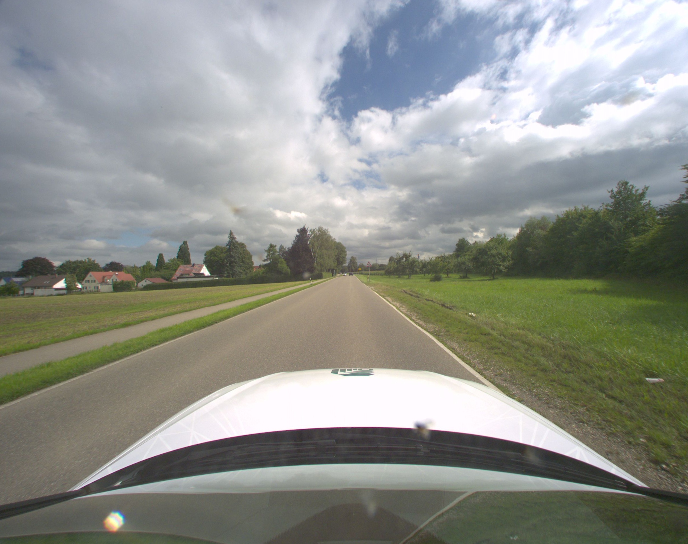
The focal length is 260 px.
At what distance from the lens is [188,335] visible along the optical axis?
6.98m

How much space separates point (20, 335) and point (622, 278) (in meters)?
46.5

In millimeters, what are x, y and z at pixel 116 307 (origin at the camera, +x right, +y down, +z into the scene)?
(-25278, 3963, 28030)

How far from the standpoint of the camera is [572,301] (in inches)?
372

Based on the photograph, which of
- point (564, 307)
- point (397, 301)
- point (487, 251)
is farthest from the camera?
point (487, 251)

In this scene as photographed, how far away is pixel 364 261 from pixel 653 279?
94.4ft

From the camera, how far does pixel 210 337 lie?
6.59m

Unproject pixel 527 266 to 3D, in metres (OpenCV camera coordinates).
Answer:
(38.10, -0.75, 54.82)

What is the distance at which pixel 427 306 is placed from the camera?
35.4 ft

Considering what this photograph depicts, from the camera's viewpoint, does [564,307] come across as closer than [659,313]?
No

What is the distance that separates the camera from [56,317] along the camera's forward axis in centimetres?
2160

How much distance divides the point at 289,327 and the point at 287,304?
18.2 ft

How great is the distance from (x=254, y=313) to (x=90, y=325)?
10.5 m

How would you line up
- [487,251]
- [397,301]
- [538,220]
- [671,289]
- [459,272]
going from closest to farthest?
[397,301] < [671,289] < [487,251] < [538,220] < [459,272]

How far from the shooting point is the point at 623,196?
104 ft

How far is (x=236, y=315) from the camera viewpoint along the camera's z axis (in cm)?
1008

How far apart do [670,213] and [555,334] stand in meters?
21.4

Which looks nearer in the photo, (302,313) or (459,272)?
(302,313)

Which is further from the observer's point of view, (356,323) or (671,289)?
(671,289)

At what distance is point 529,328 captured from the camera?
619 centimetres

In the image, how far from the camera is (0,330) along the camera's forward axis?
15.4 m

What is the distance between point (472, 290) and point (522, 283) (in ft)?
39.2

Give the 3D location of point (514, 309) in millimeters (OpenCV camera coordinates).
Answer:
(5374, 1238, 8354)
